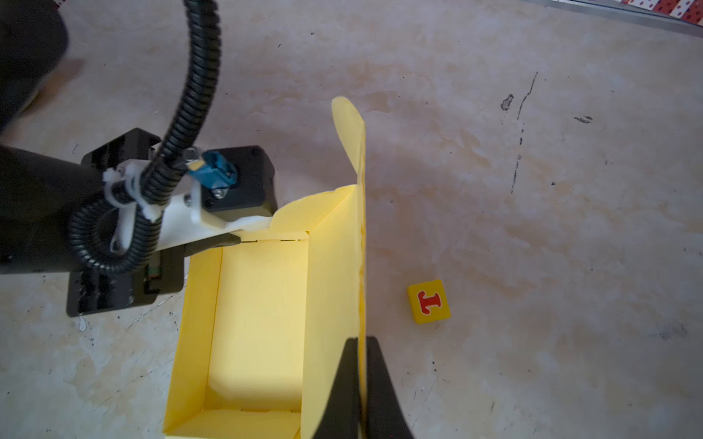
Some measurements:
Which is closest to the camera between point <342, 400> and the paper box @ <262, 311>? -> point <342, 400>
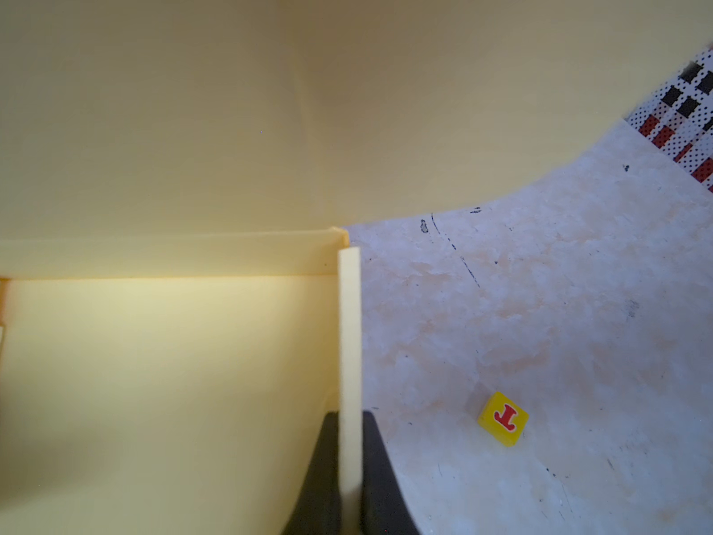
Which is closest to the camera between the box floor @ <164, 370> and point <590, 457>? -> the box floor @ <164, 370>
